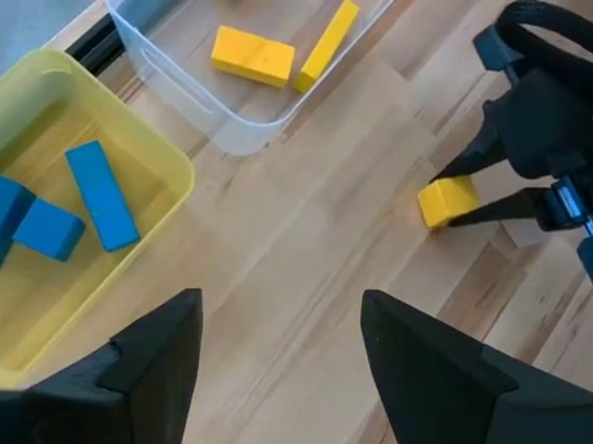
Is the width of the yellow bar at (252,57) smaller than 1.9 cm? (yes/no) No
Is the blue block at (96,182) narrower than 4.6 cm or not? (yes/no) Yes
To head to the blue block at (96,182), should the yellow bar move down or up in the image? Down
